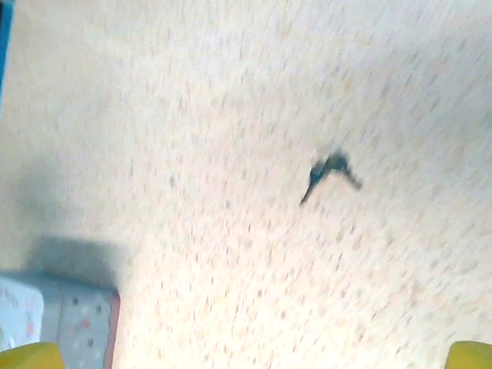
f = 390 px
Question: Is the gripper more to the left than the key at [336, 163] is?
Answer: yep

